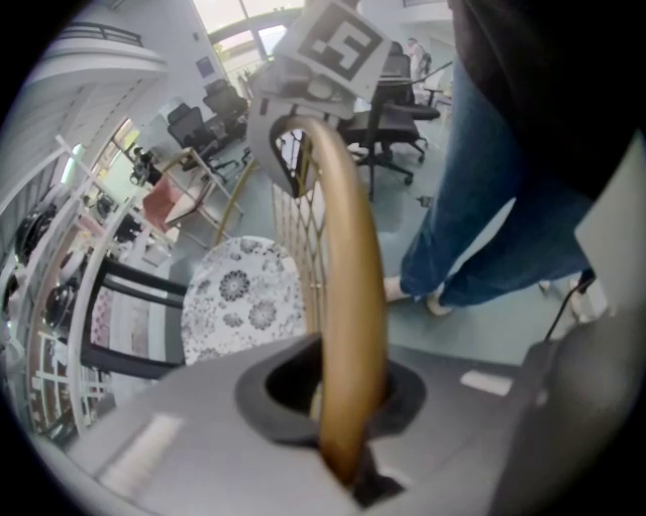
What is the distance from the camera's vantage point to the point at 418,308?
2.547 ft

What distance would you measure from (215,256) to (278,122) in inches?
15.65

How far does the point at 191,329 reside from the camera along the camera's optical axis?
0.322 meters

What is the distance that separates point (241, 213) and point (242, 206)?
4.34 inches

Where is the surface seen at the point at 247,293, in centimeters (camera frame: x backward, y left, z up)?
(-35.3, 19.0, -8.8)

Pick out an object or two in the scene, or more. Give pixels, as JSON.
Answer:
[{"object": "golden rail", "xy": [348, 303]}]

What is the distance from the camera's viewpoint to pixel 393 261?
901mm

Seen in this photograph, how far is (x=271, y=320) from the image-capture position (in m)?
0.308

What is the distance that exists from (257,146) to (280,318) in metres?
0.298

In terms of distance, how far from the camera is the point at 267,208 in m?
1.334

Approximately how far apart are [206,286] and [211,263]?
0.070m

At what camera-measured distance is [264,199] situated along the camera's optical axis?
4.608 feet

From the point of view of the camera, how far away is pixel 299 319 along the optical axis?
274mm

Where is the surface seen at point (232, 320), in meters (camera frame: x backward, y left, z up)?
(-0.331, 0.226, -0.155)

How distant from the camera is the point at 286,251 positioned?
346mm
